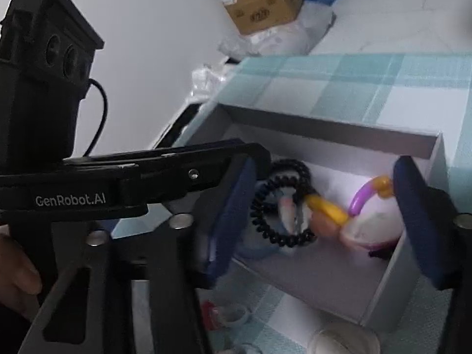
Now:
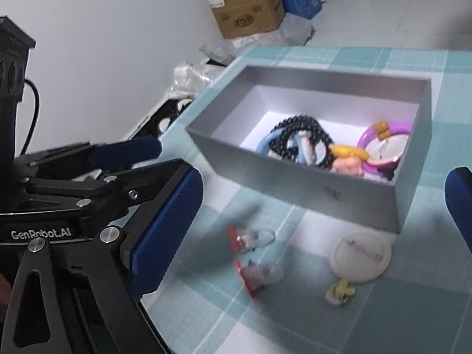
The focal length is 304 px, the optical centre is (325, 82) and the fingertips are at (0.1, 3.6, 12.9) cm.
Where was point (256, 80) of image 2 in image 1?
[233, 118]
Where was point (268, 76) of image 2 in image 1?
[244, 114]
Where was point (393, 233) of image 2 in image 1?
[383, 331]
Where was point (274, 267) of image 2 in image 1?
[250, 348]
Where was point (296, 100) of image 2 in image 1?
[280, 141]
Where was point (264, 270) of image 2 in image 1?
[238, 352]
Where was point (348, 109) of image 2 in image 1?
[342, 158]
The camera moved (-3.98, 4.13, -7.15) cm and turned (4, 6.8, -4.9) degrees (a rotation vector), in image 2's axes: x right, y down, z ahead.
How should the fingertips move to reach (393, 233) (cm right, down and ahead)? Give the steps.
Match in image 1: (383, 331)
Lens distortion: too large to triangulate
Estimated depth ≈ 18.5 cm
Right of the camera ≈ 4.6 cm
Down from the camera ≈ 10.3 cm
From the fingertips = (right, down, depth) − fingertips = (4.6, 10.3, 18.5) − (0.1, 3.6, 12.9) = (4.5, 6.7, 5.6) cm
Would closing now pinch that exact spot? no
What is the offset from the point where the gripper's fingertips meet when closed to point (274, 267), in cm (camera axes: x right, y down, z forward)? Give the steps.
Match in image 1: (250, 348)
Lens distortion: too large to triangulate
Estimated depth ≈ 18.3 cm
Right of the camera ≈ -3.5 cm
Down from the camera ≈ 13.0 cm
From the fingertips = (right, down, depth) − fingertips = (-3.5, 13.0, 18.3) − (0.1, 3.6, 12.9) = (-3.6, 9.4, 5.4) cm
Would closing now pinch that exact spot? no
